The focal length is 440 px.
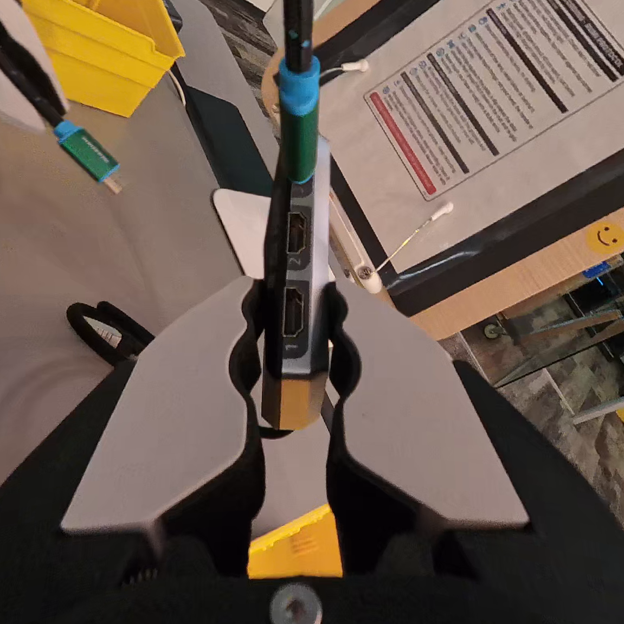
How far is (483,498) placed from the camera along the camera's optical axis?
0.068 meters

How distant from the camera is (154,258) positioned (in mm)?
409

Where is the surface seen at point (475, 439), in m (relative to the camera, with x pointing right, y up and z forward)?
(0.028, -0.022, 0.077)

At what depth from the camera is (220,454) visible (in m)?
0.074

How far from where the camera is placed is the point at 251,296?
0.382 feet

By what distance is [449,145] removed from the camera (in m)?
0.382

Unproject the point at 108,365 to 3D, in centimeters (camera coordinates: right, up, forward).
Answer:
(-15.4, -4.0, 32.6)

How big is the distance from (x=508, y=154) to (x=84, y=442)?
38.3cm

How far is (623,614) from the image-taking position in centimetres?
5.5

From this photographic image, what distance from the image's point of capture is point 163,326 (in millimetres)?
379

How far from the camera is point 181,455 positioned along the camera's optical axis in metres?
0.073

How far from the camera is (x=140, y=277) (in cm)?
38.8

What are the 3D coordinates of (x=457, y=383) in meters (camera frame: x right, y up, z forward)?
(0.029, -0.014, 0.090)
